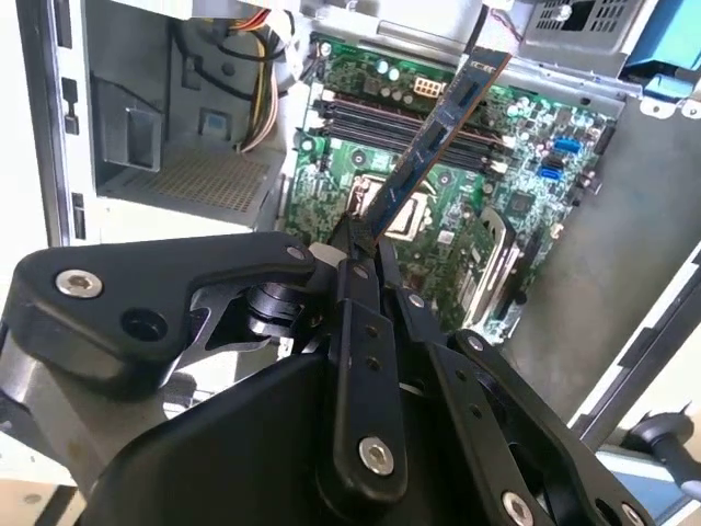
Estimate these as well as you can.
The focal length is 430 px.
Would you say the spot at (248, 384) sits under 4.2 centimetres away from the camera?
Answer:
nope
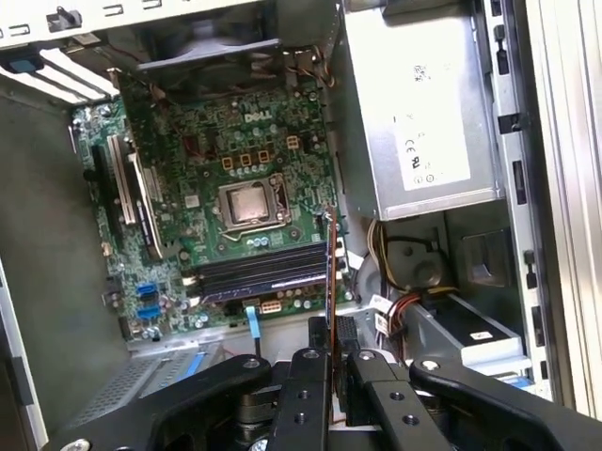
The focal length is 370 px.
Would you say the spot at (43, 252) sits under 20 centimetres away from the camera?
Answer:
nope
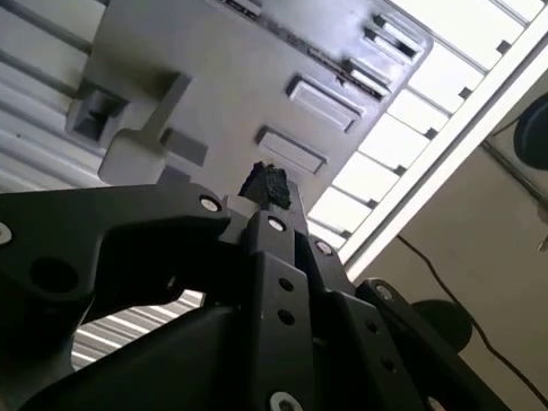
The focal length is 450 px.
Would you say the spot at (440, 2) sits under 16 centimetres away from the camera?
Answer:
nope
